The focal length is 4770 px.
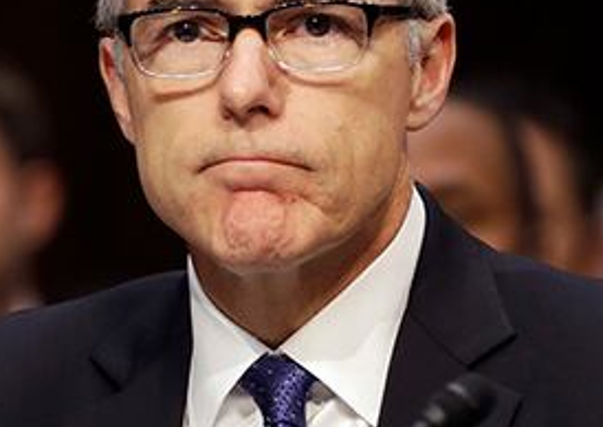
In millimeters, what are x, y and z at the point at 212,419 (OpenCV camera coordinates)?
(-84, 193, 4483)

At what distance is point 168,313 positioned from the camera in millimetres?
4644

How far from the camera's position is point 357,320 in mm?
4442

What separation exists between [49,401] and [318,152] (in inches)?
19.2

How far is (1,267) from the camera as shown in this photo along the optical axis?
337 inches

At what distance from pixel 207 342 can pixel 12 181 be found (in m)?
4.49

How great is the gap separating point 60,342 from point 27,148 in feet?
14.7

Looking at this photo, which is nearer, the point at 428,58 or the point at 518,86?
the point at 428,58

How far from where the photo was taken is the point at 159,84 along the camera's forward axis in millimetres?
4305

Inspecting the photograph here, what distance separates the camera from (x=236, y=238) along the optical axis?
4221mm

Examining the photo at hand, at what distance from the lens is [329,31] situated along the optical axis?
4.26 meters

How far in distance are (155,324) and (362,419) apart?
0.33 m

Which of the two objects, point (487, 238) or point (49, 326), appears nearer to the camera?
point (49, 326)

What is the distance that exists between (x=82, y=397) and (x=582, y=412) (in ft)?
1.88

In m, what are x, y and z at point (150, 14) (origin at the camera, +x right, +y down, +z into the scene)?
(-0.14, -0.18, 4.30)

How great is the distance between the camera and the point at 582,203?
8271 millimetres

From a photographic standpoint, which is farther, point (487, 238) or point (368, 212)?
point (487, 238)

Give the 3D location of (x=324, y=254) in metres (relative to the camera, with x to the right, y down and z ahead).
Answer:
(0.02, 0.04, 4.42)

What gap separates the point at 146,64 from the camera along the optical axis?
4.34m

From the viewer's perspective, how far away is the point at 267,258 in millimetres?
4214

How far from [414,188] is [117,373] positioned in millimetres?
362
